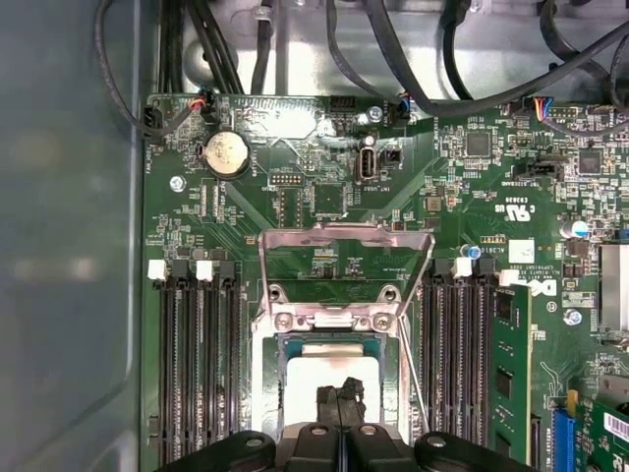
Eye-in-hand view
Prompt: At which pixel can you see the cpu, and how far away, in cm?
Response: (x=309, y=383), 18.1 centimetres

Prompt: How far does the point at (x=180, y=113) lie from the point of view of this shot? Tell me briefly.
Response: Roughly 17.1 centimetres.

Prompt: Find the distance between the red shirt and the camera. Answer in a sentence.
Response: I can't see the red shirt here.

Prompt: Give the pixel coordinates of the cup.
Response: I don't see any cup in this image.

